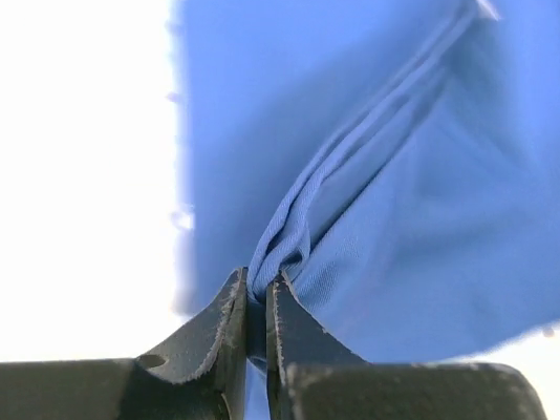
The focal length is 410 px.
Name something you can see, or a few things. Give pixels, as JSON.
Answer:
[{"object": "cloth wrap", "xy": [445, 214]}]

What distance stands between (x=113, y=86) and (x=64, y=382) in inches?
12.43

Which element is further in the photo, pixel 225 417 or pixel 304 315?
pixel 304 315

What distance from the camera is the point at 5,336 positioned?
28.4 centimetres

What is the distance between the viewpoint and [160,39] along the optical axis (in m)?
0.318

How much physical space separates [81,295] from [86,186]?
7.9 centimetres

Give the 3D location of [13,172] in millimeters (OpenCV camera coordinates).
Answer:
(-192, -27, 293)

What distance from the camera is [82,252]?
295 mm

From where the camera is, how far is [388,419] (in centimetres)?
3.1

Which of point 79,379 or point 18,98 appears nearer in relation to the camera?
point 79,379

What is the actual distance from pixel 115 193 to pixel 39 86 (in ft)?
0.321

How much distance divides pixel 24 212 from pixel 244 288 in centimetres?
24.3

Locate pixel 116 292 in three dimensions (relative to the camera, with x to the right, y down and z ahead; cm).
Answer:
(-11.8, 5.9, 29.6)

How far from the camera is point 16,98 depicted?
0.298m

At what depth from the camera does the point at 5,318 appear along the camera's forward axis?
11.22 inches

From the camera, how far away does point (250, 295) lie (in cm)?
12.6

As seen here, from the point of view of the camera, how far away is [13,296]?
28.7 centimetres

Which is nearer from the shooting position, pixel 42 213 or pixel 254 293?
pixel 254 293
